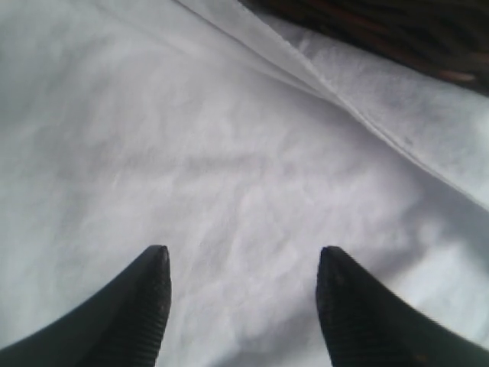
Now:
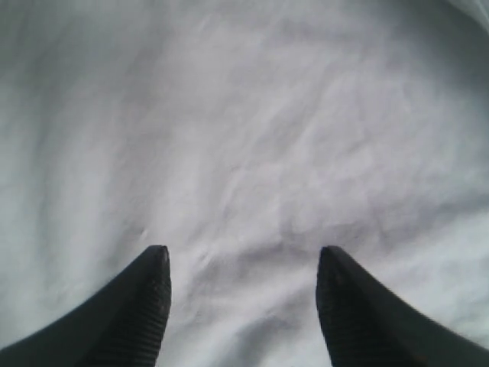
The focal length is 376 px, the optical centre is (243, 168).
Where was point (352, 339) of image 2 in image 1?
on the gripper
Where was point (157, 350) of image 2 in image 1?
on the gripper
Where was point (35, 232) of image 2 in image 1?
out of view
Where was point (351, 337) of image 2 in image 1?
on the gripper
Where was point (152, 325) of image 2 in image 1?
on the gripper
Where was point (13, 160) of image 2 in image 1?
out of view
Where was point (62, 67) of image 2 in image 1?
out of view
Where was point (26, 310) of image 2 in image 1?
out of view
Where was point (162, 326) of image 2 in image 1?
on the gripper
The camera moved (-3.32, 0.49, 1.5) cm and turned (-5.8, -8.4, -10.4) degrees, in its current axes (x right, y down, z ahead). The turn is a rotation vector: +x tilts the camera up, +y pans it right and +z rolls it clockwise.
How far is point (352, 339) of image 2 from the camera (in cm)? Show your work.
Match in image 1: it moves with the camera, so can't triangulate
Depth by eye ≈ 8.9 cm
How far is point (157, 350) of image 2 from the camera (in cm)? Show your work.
Match in image 1: it moves with the camera, so can't triangulate
Depth by eye ≈ 10.5 cm
